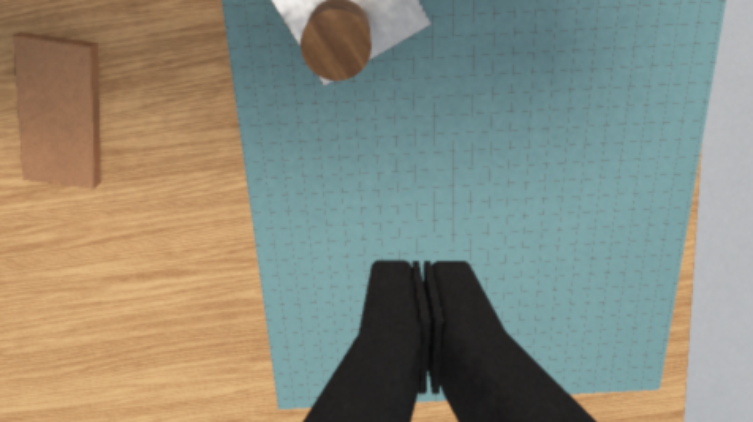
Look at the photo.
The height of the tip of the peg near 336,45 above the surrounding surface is 0.046 m.
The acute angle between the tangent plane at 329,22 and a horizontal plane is 0°.
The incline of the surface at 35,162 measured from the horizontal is 0°.
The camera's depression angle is 65°.
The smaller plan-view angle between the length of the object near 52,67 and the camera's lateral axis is 81°.
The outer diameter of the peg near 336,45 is 0.034 m.
